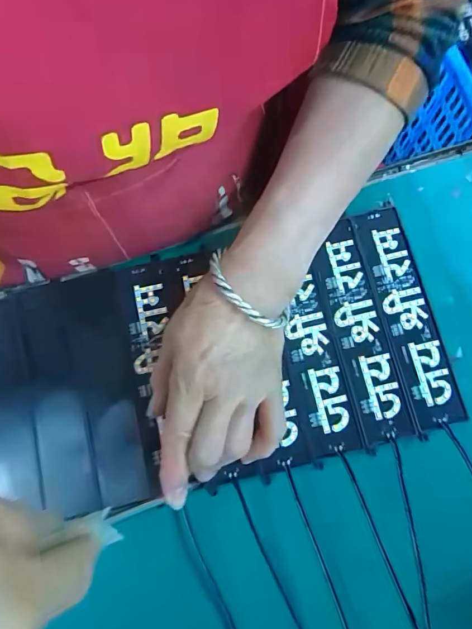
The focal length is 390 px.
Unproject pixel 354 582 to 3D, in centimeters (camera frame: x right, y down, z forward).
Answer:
(8.0, 17.9, 26.0)

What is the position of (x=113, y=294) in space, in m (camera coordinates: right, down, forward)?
(-0.103, -0.017, 0.330)

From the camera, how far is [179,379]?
23.9 centimetres

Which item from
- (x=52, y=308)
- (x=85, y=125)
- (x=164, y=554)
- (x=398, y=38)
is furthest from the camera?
(x=52, y=308)

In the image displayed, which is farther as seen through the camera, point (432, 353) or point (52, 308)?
point (52, 308)

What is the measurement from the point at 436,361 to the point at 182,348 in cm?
18.9

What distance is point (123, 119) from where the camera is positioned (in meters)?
0.18

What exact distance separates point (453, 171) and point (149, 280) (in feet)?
0.89

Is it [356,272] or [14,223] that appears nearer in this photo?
[14,223]

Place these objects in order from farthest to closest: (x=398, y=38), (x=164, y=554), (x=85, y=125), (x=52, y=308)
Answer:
(x=52, y=308) → (x=164, y=554) → (x=398, y=38) → (x=85, y=125)

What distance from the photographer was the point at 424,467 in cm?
27.8

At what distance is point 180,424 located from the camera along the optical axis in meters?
0.24

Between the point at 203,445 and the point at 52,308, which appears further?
the point at 52,308

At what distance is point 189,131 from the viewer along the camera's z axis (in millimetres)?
208

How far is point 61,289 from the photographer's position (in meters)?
0.32

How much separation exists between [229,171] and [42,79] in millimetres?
154

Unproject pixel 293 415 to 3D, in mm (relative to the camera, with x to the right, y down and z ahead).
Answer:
(42, 74, 283)

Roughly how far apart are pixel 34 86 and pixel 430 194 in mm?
292

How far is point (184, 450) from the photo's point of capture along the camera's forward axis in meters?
0.24

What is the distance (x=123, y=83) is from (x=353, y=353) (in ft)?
0.74

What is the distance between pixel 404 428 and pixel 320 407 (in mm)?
63

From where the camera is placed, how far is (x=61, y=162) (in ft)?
0.59

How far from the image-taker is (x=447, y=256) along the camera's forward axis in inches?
12.09
